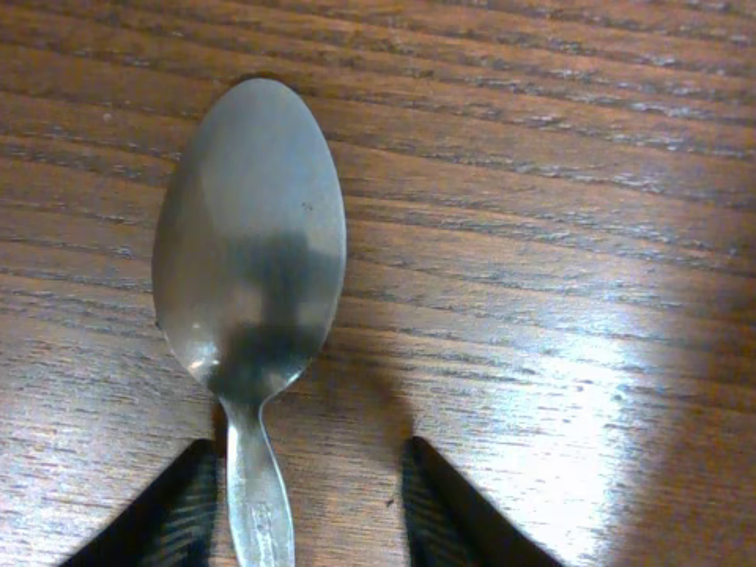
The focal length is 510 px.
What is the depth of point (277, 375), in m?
0.086
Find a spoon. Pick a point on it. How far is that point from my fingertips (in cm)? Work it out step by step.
Where the fingertips would meet: at (308, 465), depth ≈ 9.5 cm
Spoon: at (251, 243), depth ≈ 7.7 cm
Ahead = object depth - fingertip depth = 7.7 - 9.5 = -1.8 cm
Right of the fingertips ≈ -0.8 cm
Down from the fingertips ≈ -4.0 cm
Total distance = sqrt(ahead^2 + right^2 + down^2) = sqrt((-1.8)^2 + (-0.8)^2 + (-4.0)^2) = 4.5 cm
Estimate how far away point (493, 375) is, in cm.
9.0
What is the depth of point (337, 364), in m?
0.091
